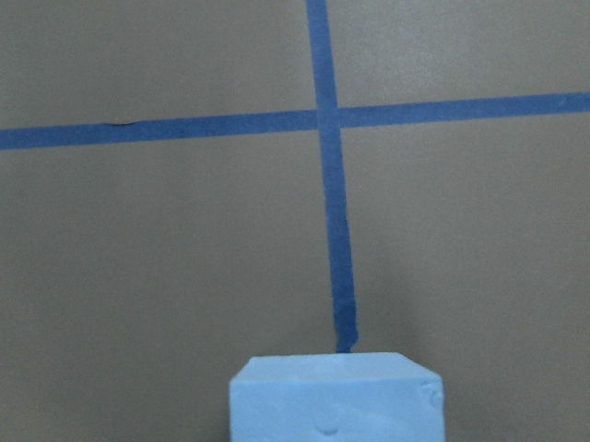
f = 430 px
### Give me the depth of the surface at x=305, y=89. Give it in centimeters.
It's roughly 19.5 centimeters from the lens.

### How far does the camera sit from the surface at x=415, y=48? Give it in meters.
It's 0.199 meters away.

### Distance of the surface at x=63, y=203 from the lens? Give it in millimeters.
The camera is 187 millimeters from the surface at x=63, y=203.

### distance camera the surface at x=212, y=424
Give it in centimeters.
Estimated at 17.0 centimeters.

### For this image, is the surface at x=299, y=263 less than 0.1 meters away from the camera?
no

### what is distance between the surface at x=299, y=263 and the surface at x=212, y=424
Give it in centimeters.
7.3 centimeters or so.

